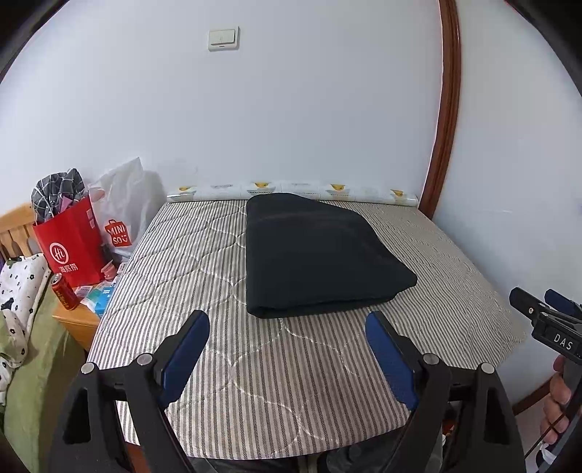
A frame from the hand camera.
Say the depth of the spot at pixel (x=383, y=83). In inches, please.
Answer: 21.0 in
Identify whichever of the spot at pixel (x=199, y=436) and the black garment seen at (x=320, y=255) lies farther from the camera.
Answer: the black garment seen at (x=320, y=255)
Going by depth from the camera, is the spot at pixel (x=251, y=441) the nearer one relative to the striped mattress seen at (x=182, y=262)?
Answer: yes
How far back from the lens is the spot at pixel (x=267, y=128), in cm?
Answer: 59.5 cm
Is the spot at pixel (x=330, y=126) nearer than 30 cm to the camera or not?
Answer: no
